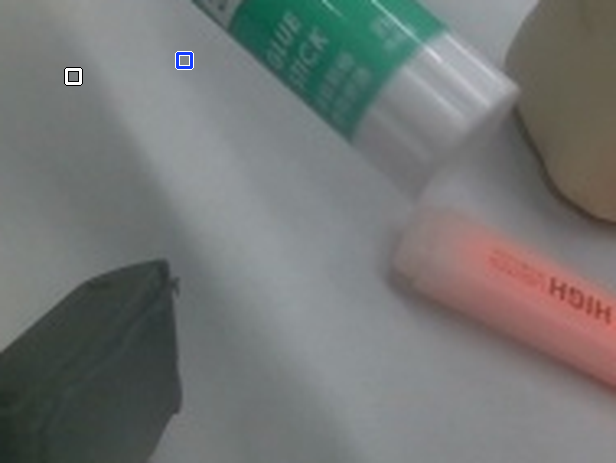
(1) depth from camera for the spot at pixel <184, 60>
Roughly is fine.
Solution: 0.21 meters
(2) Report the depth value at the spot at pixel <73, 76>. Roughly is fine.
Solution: 0.20 meters
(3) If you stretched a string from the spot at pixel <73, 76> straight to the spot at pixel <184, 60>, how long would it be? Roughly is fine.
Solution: 0.03 meters
